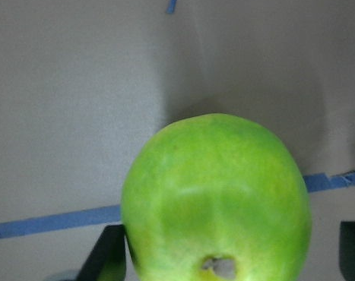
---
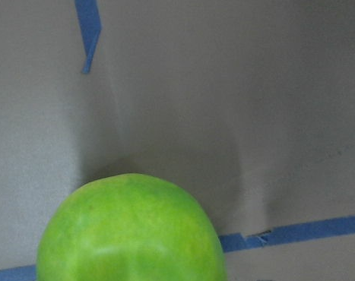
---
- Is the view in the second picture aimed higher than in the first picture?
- Yes
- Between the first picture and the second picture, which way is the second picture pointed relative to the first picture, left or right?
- Right
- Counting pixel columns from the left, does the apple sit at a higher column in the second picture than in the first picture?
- No
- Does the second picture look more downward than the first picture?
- No
